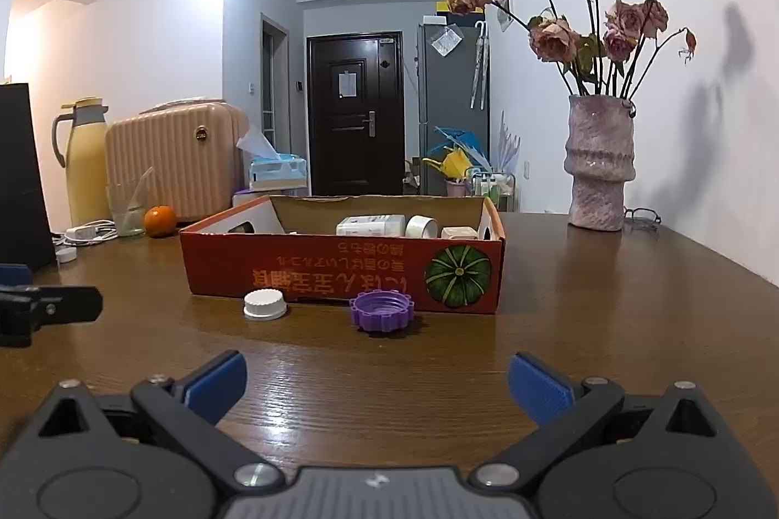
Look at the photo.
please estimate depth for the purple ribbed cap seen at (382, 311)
12.9in
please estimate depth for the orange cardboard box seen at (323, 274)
14.8in
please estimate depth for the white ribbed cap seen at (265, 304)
14.0in
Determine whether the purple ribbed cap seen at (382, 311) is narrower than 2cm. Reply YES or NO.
NO
